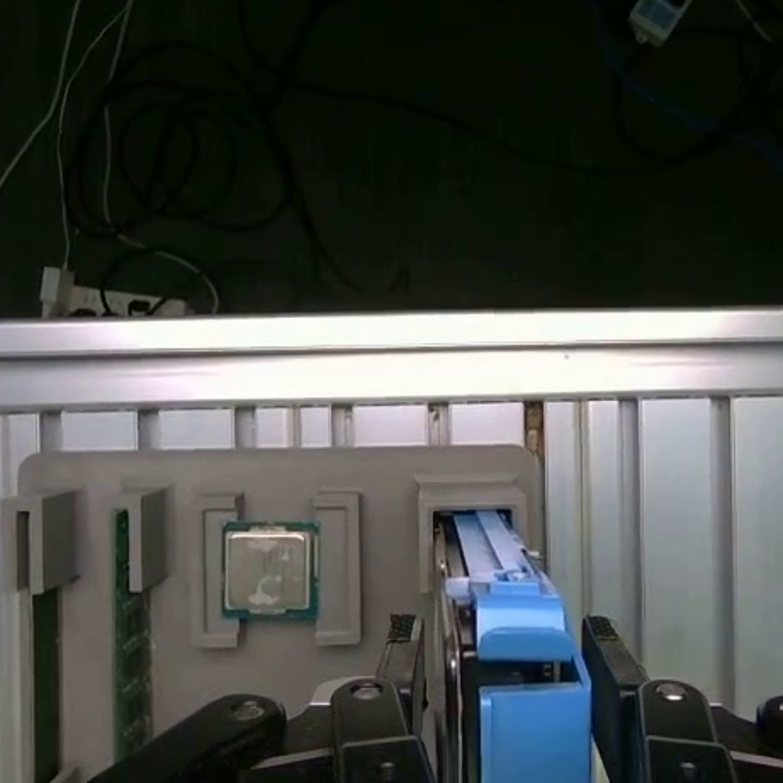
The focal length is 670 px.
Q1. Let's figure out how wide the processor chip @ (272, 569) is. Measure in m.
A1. 0.037

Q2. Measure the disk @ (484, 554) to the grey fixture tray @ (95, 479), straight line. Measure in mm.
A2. 176

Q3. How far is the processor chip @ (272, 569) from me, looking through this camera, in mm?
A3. 256

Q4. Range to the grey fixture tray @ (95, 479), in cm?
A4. 26.5

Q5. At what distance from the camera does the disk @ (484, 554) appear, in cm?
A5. 17.8

